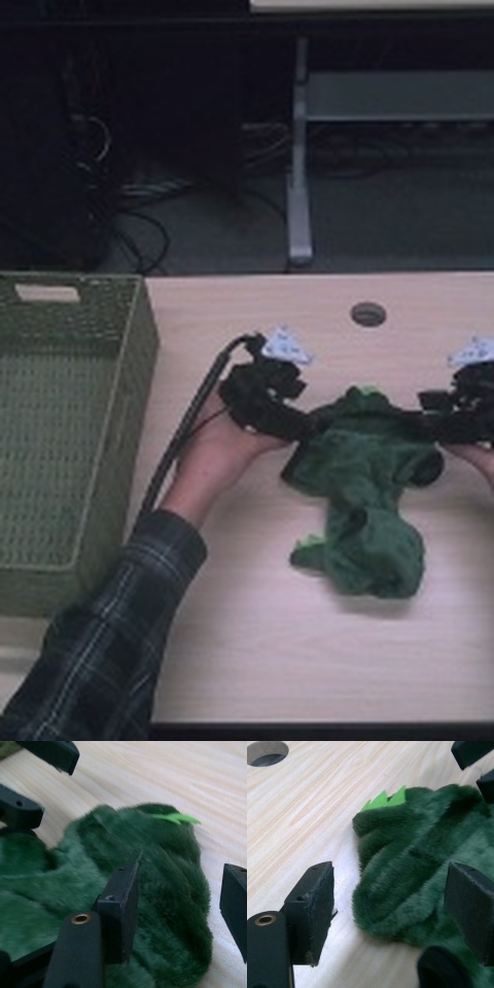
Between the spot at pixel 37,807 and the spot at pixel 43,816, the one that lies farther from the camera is the spot at pixel 43,816.
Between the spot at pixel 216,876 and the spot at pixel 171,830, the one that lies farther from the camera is the spot at pixel 216,876.
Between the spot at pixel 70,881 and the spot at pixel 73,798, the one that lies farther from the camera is the spot at pixel 73,798.
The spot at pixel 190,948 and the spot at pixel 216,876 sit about 0.071 m from each other.
